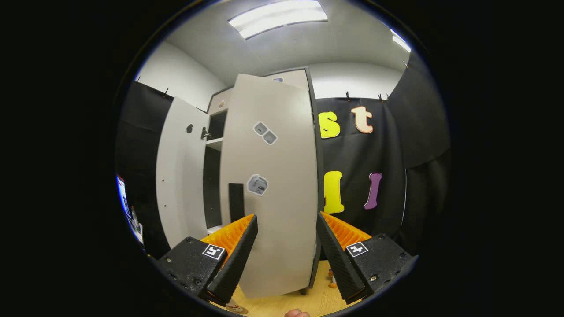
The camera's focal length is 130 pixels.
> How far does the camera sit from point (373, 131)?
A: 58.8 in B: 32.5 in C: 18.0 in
B
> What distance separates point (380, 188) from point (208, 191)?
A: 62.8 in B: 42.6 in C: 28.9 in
B
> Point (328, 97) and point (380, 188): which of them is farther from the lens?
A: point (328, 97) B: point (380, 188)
A
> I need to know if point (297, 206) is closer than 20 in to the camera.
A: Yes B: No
A
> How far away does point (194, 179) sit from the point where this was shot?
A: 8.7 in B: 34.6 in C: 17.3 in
C
